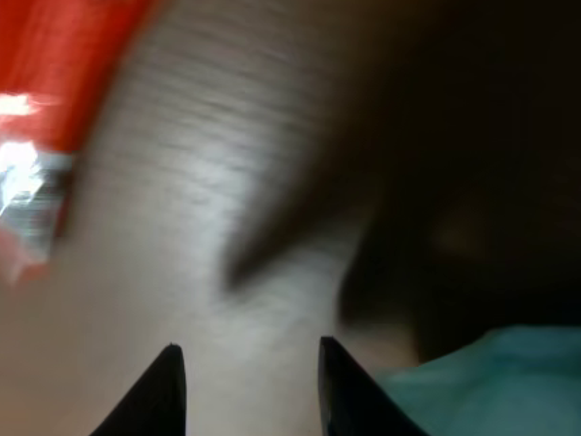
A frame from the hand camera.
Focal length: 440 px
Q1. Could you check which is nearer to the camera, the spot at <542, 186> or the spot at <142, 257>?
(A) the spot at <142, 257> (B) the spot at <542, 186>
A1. (B)

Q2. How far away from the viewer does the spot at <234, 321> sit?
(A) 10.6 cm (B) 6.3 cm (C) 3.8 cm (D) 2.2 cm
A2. (A)

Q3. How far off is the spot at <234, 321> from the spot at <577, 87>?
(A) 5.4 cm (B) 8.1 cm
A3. (B)

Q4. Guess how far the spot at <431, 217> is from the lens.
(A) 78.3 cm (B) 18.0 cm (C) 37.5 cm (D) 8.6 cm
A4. (D)

